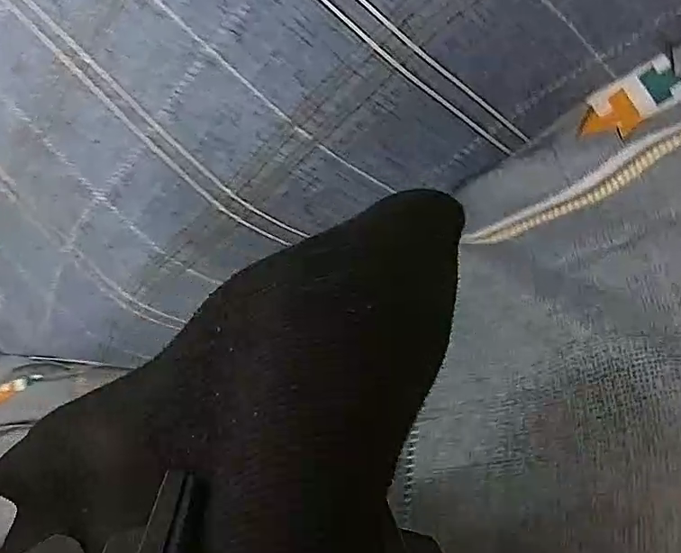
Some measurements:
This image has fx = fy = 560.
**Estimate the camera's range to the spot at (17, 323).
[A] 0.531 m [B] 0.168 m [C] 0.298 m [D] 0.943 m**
A

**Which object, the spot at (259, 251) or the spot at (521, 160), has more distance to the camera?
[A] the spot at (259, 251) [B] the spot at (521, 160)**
A

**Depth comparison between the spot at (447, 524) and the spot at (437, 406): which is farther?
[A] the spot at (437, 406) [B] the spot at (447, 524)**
A

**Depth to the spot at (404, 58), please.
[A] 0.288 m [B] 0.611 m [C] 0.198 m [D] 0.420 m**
A

